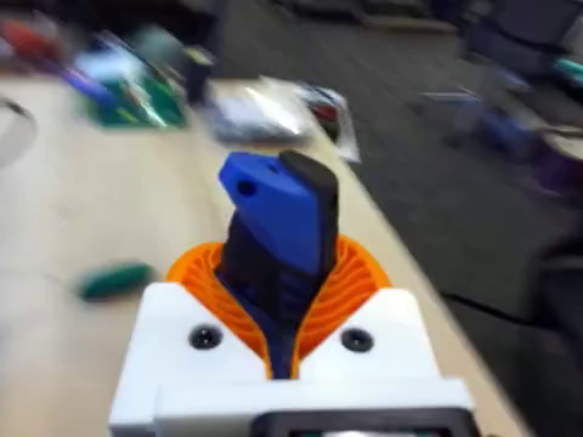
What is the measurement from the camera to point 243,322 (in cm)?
12.8

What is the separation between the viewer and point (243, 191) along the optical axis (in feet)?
0.494

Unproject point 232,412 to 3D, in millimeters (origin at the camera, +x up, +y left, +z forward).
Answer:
(-41, 12, 93)

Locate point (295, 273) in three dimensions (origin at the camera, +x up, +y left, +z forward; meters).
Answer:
(-0.019, -0.001, 0.151)

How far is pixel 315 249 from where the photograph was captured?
147 mm

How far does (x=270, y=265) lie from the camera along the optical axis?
0.152 meters

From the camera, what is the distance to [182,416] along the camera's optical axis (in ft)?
0.304

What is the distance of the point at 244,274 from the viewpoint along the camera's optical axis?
15.6 cm

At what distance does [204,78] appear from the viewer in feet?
2.605

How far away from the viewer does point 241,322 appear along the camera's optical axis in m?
0.127

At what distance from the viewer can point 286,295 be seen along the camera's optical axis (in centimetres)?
15.4
